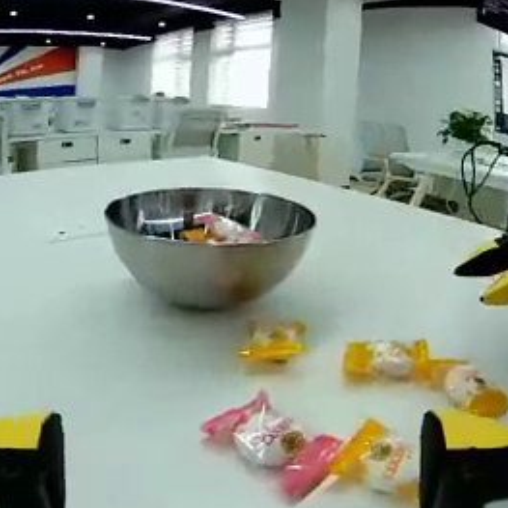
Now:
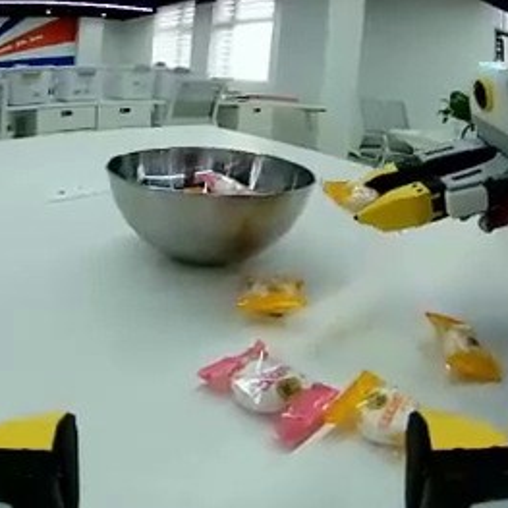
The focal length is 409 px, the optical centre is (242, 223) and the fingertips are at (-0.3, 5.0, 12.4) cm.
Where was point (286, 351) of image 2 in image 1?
[289, 401]
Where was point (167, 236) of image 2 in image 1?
[166, 284]
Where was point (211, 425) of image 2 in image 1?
[214, 478]
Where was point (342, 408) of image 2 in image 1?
[346, 459]
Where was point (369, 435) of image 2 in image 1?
[374, 484]
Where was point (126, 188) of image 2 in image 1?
[124, 236]
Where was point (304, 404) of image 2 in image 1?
[308, 456]
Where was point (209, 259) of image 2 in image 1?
[208, 305]
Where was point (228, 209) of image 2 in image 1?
[228, 257]
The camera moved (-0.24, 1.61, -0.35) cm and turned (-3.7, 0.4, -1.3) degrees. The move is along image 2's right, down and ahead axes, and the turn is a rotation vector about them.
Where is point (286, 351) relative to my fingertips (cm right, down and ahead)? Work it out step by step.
Match in image 1: (289, 401)
Lens distortion: too large to triangulate
Depth ~ 27.3 cm
Right of the camera ~ 3.1 cm
Down from the camera ~ 8.9 cm
Offset = (right, down, depth) - fingertips = (3.1, 8.9, 27.3) - (-0.3, 5.0, 12.4) = (3.4, 3.9, 14.9) cm
Would closing now pinch that exact spot? no
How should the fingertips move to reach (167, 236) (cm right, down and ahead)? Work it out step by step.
Match in image 1: (166, 284)
Lens distortion: small
Corrected for the turn = (166, 284) rotated by (3.7, -0.4, 1.3) degrees = (163, 256)
Disparity in y = 256 - 236 = 20 px
Pixels from centre = 256 - 223 = 33 px
Depth = (focal length * move down - pixels from centre * move ahead) / disparity = (409 * 1.61 - 33 * (-0.35)) / 20 = (658.49 - (-11.55)) / 20 = 670.04 / 20 = 33.5 cm
Right of the camera ~ -6.3 cm
Down from the camera ~ 1.1 cm
Offset = (right, down, depth) - fingertips = (-6.3, 1.1, 33.5) - (-0.3, 5.0, 12.4) = (-6.0, -3.9, 21.1) cm
Would closing now pinch that exact spot? no
